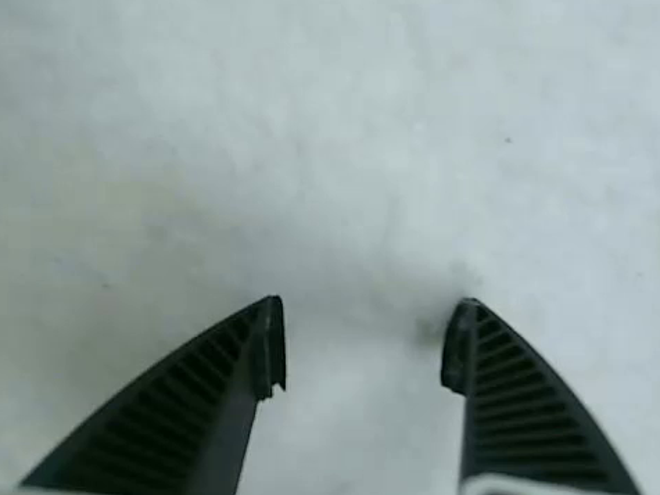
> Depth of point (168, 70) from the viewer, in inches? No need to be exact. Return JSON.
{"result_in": 4}
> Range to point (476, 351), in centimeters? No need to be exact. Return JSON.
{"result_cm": 11}
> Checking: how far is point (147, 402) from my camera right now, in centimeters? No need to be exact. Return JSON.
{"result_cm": 9}
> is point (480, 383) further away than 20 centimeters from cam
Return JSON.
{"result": false}
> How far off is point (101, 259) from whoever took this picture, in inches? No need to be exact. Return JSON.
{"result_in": 5}
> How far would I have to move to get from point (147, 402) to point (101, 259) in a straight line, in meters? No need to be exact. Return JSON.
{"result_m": 0.04}
